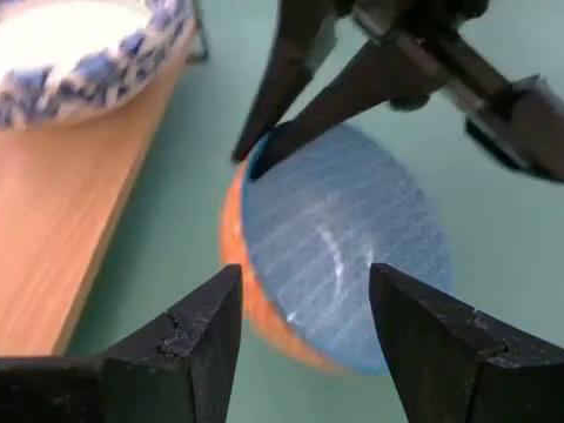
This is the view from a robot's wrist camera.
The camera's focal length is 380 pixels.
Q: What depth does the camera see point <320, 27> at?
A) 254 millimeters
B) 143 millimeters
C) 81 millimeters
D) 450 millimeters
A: B)
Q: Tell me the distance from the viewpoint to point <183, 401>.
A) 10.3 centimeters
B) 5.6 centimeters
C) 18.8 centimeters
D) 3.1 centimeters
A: B)
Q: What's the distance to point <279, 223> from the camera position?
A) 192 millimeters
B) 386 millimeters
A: A)
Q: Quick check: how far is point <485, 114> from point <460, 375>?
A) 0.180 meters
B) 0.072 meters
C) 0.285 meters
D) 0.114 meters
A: D)
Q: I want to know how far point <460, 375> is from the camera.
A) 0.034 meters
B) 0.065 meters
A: B)
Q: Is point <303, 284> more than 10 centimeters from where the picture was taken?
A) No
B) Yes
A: B)
